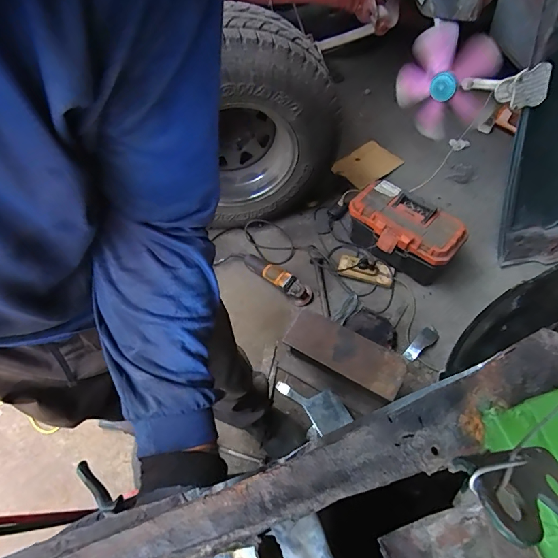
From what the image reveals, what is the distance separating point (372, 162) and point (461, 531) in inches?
64.05

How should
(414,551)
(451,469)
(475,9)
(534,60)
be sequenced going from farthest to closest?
(475,9)
(534,60)
(414,551)
(451,469)

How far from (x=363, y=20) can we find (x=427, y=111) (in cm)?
45.5

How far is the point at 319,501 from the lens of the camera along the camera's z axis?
244mm

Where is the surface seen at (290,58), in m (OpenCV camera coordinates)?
(0.032, -0.589, 1.051)

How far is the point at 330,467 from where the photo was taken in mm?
259

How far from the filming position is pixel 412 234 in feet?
4.28

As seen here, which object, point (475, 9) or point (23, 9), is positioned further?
point (475, 9)

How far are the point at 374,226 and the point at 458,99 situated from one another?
44.6 centimetres

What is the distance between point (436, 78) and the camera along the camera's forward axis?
110.5 centimetres

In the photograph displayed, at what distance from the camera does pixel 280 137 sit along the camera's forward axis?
1.32 meters

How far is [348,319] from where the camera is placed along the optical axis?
4.586ft

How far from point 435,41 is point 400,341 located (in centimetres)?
95.0

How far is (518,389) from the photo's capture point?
0.27 meters

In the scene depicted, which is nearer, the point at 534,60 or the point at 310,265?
the point at 534,60

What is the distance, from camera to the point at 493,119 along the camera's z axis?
1775 millimetres

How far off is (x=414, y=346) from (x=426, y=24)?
102.9cm

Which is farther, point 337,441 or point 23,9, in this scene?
point 337,441

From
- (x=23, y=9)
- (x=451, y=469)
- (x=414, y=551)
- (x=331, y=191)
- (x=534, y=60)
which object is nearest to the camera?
(x=23, y=9)

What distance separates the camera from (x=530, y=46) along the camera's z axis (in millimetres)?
1066

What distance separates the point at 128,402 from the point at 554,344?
1.120 feet

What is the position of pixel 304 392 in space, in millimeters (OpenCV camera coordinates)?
(80, 359, 1239)

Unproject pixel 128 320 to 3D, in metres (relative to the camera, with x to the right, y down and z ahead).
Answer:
(-0.137, 0.038, 0.358)
